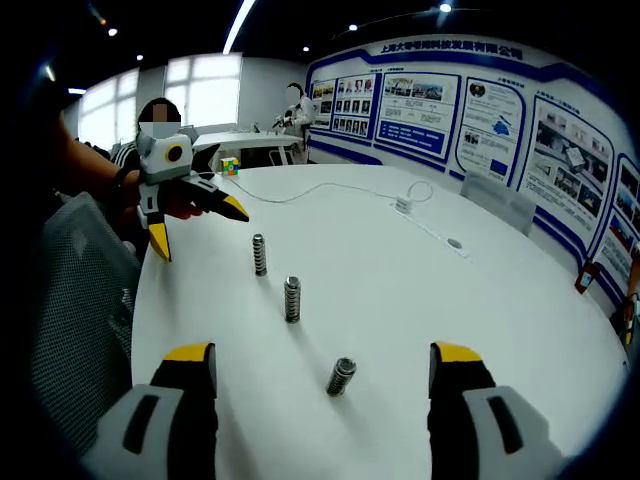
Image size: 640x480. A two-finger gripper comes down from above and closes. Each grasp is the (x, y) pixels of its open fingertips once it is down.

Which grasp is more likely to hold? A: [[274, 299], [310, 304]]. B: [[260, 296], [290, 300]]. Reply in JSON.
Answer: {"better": "A", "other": "finger_hits_object"}

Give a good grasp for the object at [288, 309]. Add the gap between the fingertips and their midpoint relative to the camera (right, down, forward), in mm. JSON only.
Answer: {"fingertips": [[272, 299], [312, 305]], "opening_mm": 41, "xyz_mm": [-32, 56, 207]}

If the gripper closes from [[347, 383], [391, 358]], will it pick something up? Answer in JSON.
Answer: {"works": false, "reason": "finger_hits_object"}

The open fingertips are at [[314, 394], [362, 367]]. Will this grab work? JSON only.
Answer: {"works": true}

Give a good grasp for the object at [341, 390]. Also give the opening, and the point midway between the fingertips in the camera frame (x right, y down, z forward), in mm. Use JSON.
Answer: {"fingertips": [[337, 349], [340, 411]], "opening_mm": 56, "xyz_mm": [12, 104, 142]}

